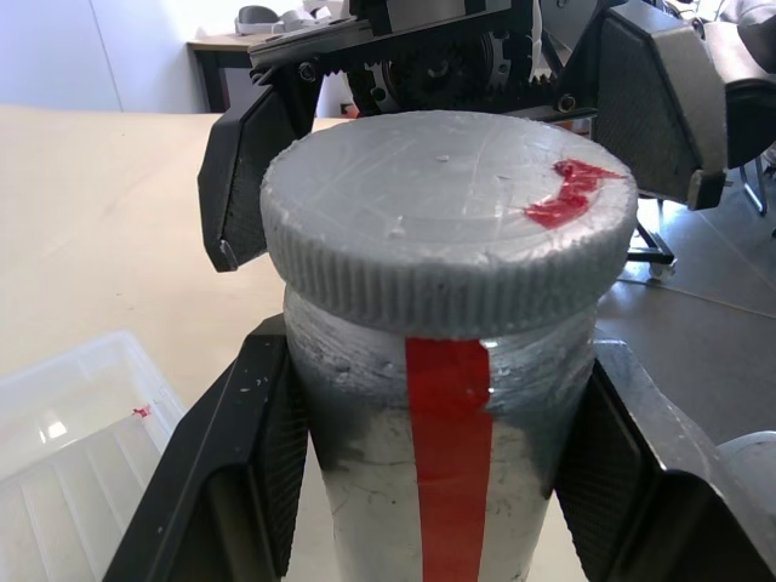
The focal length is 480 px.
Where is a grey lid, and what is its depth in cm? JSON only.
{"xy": [400, 227], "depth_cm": 5.6}
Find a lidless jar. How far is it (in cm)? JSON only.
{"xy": [418, 344], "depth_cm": 5.6}
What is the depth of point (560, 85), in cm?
12.1
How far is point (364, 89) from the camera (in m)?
0.132
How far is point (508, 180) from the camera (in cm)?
6.3
